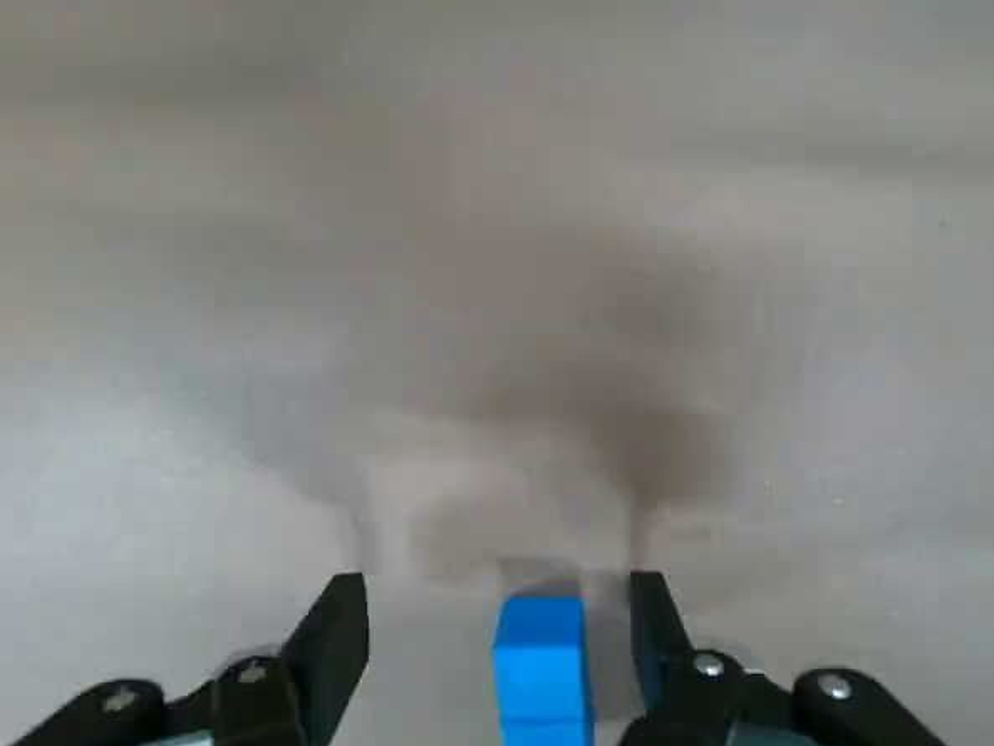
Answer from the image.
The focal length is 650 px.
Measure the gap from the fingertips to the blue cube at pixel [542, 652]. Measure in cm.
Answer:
2.0 centimeters.
